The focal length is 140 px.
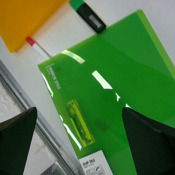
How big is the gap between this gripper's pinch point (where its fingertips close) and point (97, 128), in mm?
162

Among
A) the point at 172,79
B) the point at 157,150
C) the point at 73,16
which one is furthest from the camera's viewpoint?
the point at 73,16

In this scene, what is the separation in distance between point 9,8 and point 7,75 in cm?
17.0

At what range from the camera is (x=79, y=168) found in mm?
324

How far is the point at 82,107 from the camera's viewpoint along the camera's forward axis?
30.3 centimetres

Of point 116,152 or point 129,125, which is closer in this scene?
point 129,125

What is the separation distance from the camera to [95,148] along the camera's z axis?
29.0 cm

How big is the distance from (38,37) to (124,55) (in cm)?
20.9

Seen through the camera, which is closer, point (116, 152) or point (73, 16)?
point (116, 152)

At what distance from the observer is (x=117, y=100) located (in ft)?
0.96

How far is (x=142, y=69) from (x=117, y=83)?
0.06 metres

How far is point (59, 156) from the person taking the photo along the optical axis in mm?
339

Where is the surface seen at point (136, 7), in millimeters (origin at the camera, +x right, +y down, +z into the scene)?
(98, -160, 289)

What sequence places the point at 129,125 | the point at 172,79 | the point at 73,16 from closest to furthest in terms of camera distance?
the point at 129,125, the point at 172,79, the point at 73,16

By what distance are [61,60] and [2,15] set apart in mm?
216

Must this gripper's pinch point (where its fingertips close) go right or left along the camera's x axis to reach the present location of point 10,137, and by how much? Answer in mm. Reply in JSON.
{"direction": "left", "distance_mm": 42}

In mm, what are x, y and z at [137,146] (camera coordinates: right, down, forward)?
(39, 46, 113)

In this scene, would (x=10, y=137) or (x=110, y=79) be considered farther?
(x=110, y=79)

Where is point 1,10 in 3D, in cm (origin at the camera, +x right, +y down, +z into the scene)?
(-22.5, -20.1, 36.3)

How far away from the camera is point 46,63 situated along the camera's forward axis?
314mm

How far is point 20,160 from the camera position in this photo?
106 millimetres

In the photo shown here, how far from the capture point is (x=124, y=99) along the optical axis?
0.954 feet

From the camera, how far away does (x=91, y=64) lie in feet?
1.00

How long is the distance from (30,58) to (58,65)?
9.4cm

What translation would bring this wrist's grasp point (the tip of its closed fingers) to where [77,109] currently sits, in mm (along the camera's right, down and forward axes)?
(-12, 21, 154)

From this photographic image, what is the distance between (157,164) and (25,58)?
358 millimetres

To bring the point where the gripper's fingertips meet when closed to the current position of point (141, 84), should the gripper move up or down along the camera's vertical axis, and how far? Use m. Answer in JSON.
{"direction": "up", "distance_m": 0.030}
